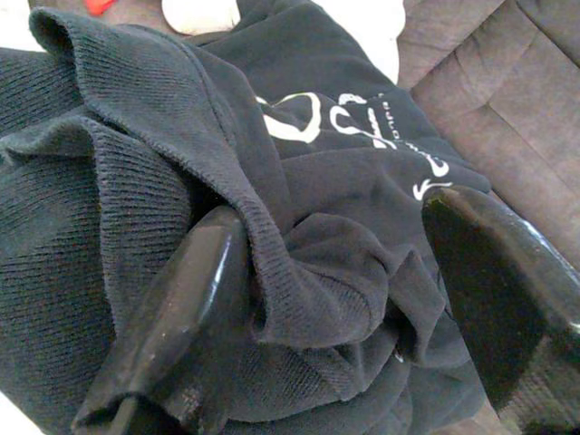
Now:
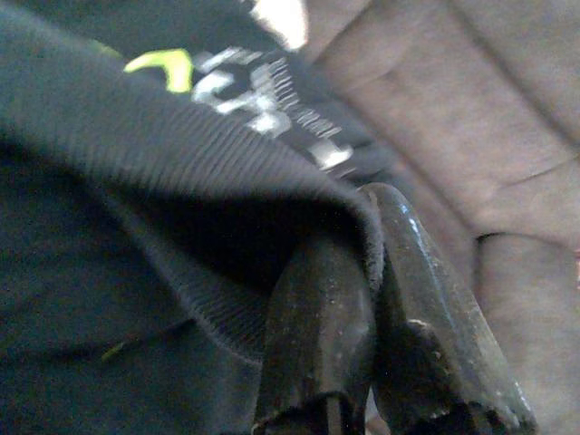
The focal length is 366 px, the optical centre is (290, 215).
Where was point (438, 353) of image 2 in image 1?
on the gripper
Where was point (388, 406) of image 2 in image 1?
on the gripper
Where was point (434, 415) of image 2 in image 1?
on the gripper
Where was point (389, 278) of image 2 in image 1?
on the gripper
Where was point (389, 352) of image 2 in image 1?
on the gripper
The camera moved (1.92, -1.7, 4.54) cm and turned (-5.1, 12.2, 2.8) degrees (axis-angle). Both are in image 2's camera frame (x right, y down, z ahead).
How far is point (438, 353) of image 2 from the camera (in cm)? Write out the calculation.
Same point in image 1: it moves with the camera, so can't triangulate
Depth ≈ 4.8 cm
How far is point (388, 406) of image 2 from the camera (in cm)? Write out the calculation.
Same point in image 1: it moves with the camera, so can't triangulate
Depth ≈ 5.4 cm
